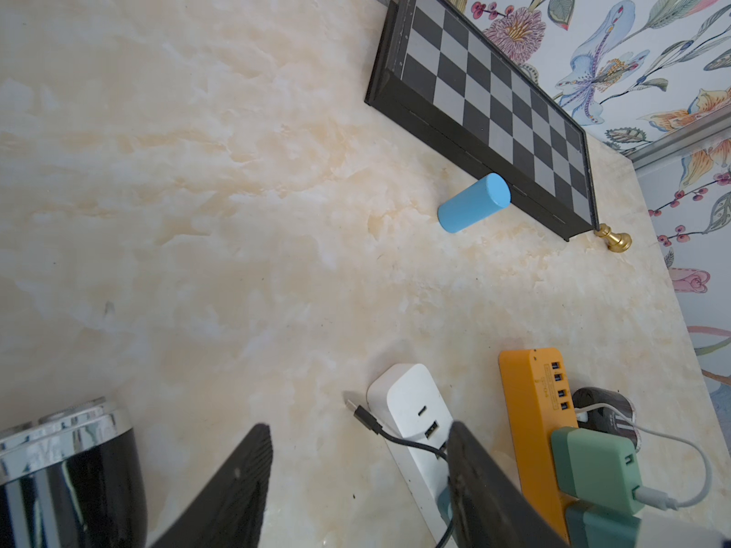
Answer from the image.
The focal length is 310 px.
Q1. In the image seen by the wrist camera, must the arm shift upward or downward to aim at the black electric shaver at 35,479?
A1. down

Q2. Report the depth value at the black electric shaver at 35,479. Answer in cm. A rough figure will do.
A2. 11

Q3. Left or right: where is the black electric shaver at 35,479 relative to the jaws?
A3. left

